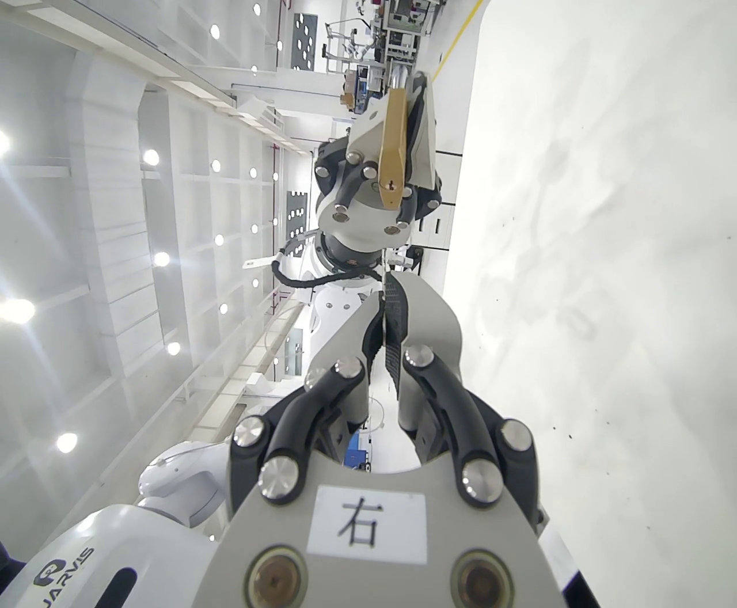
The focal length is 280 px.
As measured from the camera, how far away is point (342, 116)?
607.7 centimetres

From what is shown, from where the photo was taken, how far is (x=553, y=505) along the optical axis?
0.240 metres

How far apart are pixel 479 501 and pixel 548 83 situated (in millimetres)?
394

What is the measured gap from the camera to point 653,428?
0.165 meters

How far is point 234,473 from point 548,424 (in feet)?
0.954

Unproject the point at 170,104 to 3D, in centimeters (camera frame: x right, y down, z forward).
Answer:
(-329.4, -290.5, 406.9)

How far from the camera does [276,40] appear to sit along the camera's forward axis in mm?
5870

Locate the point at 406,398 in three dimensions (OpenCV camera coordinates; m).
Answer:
(0.012, 0.042, 0.105)

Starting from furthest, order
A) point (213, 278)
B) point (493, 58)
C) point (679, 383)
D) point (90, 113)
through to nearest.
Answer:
point (213, 278), point (90, 113), point (493, 58), point (679, 383)

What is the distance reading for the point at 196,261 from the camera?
4.888m

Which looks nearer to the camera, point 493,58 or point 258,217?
point 493,58

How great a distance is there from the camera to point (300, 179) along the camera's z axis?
22.519 ft

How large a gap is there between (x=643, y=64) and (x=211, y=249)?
6.185 metres

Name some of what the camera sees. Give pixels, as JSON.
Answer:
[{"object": "thin key", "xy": [382, 288]}]

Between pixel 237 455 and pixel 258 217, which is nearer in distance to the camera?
pixel 237 455

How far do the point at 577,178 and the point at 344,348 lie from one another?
26.9 centimetres

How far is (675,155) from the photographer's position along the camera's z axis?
161 millimetres

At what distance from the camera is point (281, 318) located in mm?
7178
